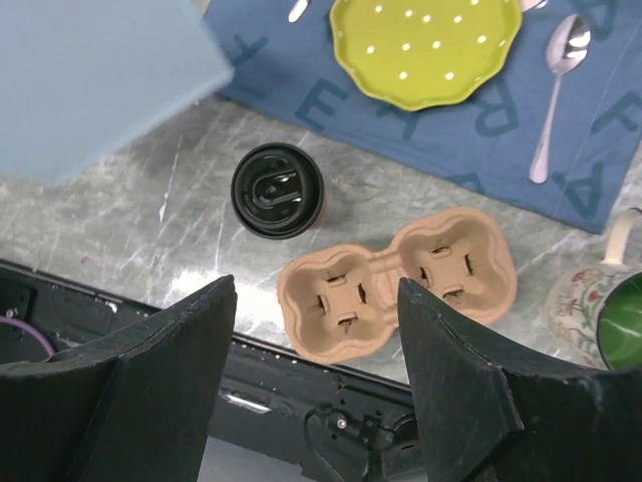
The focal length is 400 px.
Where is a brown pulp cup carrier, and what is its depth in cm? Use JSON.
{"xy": [337, 291], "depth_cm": 41.2}
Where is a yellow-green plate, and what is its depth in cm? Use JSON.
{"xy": [415, 54], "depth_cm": 42.8}
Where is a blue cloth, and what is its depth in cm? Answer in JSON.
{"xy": [477, 143], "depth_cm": 42.0}
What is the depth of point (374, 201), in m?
0.44
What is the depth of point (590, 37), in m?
0.40
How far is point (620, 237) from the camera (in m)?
0.38
